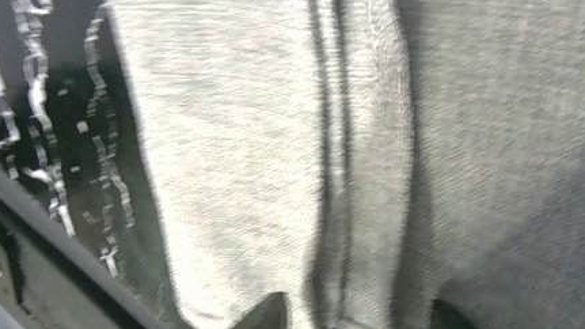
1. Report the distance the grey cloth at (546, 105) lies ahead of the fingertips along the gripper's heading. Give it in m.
0.008 m.
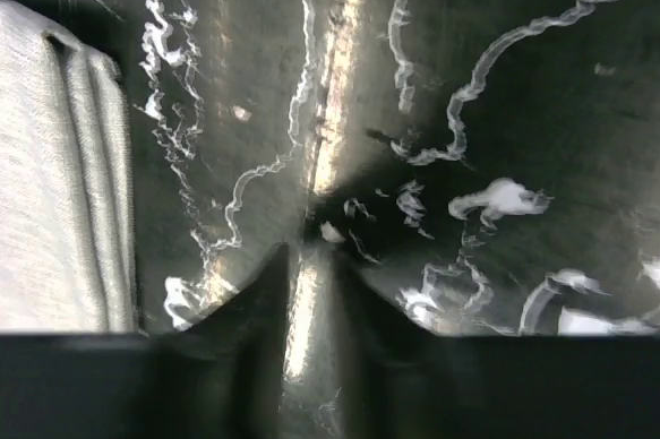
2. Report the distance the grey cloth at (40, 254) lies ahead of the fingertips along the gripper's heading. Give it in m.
0.047 m.
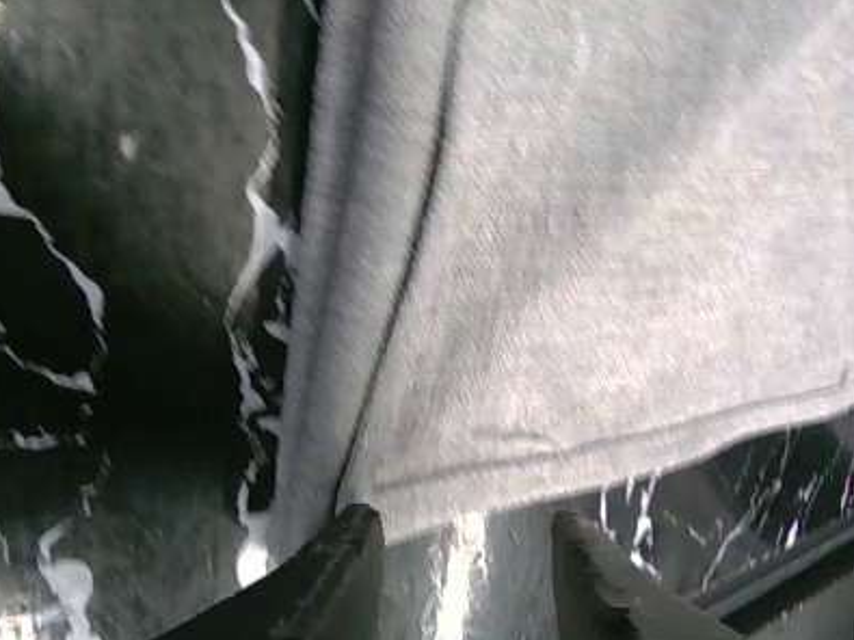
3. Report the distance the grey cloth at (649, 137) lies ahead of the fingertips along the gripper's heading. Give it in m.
0.068 m.
